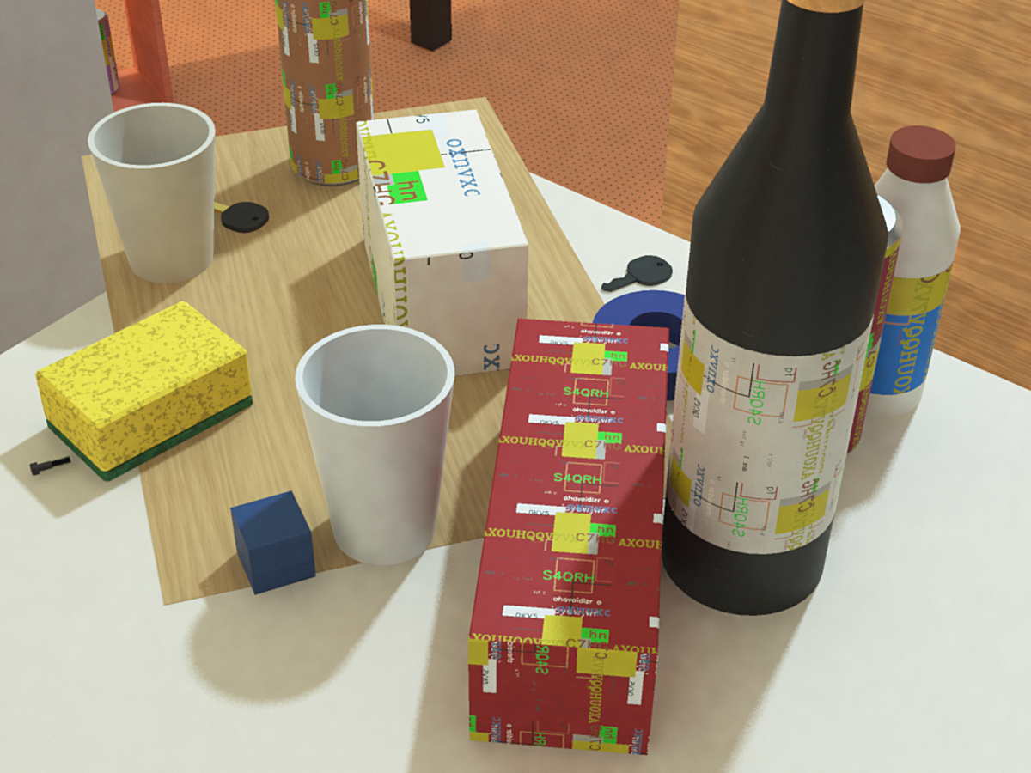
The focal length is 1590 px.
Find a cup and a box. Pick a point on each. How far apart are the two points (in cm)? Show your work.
Cup: pixel (381, 457), depth ≈ 67.9 cm
Box: pixel (443, 235), depth ≈ 79.7 cm
Offset in the image plane ≈ 10.8 cm
Depth offset = 79.7 - 67.9 = 11.8 cm
Total distance = √(offset in the image plane² + depth offset²) = √(10.8² + 11.8²) = 16.0 cm
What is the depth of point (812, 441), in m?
0.648
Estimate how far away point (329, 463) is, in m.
0.692
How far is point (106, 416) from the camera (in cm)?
75.5
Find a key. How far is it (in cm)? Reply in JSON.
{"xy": [642, 273], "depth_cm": 90.6}
